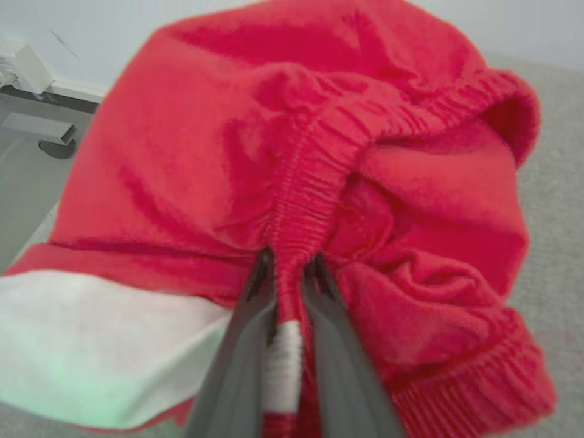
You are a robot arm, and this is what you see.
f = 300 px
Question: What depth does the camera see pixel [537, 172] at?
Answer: The depth is 11.4 centimetres.

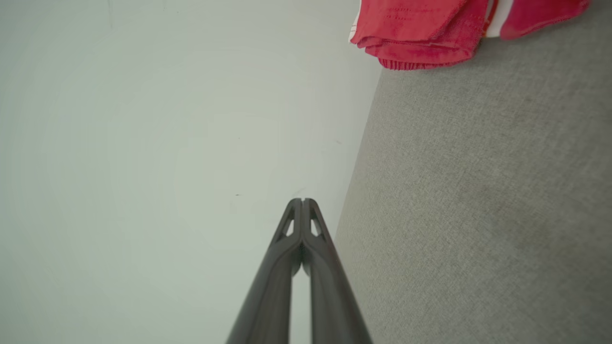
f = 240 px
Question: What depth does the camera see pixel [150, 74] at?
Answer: The depth is 50.7 centimetres.

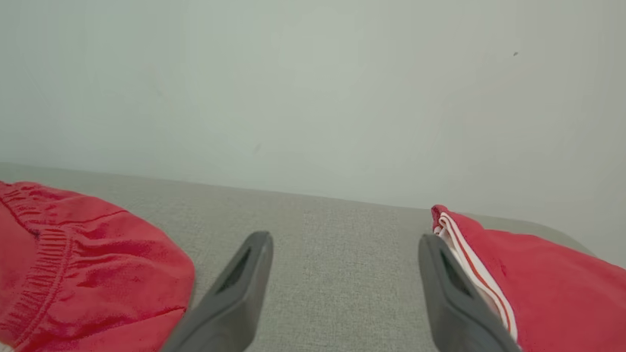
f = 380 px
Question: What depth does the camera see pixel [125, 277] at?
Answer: The depth is 22.7 centimetres.

